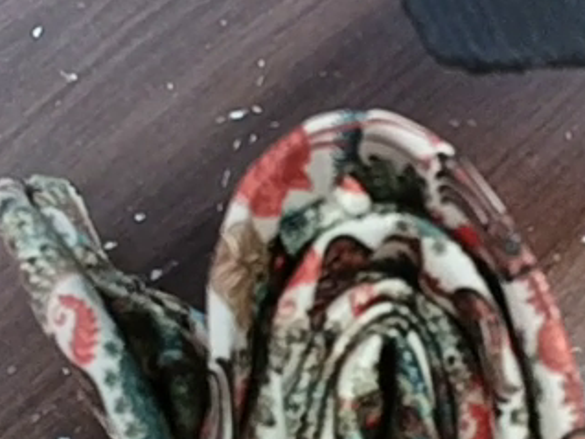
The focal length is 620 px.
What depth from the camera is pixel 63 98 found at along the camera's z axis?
0.163 meters

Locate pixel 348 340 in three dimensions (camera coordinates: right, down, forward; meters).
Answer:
(0.008, 0.018, 0.089)

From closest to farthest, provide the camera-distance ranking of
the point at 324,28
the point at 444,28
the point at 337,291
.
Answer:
the point at 444,28 → the point at 337,291 → the point at 324,28

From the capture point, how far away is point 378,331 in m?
0.090

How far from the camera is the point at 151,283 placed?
0.138 m

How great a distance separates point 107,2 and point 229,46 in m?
0.046

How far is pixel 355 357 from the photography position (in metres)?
0.090

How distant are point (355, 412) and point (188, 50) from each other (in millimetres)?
113

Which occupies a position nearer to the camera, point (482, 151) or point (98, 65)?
point (482, 151)

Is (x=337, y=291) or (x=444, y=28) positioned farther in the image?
(x=337, y=291)

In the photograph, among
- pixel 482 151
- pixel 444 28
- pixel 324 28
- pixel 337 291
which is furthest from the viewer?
pixel 324 28

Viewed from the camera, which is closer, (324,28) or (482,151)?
(482,151)

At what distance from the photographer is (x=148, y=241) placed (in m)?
0.142

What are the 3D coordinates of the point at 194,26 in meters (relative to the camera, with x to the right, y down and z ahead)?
(-0.028, -0.054, 0.169)

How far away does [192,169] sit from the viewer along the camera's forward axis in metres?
0.149

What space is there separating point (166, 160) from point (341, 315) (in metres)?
0.078

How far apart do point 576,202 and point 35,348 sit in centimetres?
13.1

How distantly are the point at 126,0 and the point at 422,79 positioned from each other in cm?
9.3

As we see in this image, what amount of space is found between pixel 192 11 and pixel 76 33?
0.036m

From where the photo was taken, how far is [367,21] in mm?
163

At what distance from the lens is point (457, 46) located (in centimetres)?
6.4

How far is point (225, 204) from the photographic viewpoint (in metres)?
0.144

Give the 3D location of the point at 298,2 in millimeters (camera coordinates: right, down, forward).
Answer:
(1, -62, 169)
